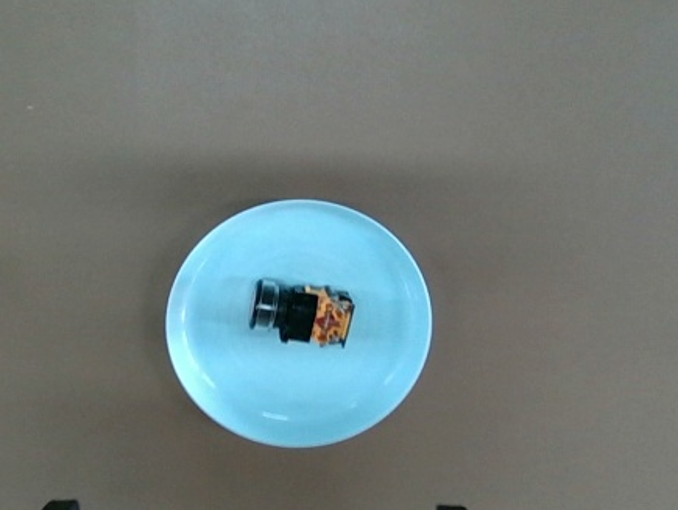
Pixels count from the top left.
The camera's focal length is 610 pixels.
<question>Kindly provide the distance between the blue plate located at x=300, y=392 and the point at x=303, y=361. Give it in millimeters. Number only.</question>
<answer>26</answer>
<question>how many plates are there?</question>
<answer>there's just one plate.</answer>
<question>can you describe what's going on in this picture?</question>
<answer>a round light blue plate sits on a plain brownish surface. a small black and orange part, with a rounded end on the left, is lying near the middle of it. two dark tips just peek in at the bottom edge.</answer>
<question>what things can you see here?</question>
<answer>a plate and a small black and orange part</answer>
